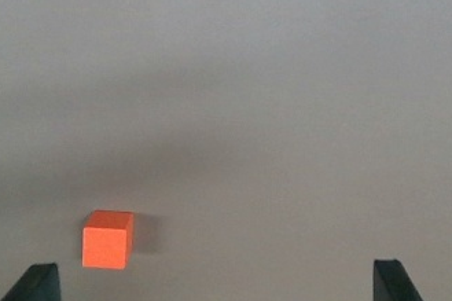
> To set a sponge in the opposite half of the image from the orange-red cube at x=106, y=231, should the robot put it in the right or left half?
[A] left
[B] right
B
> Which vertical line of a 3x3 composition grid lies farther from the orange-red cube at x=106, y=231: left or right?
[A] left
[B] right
B
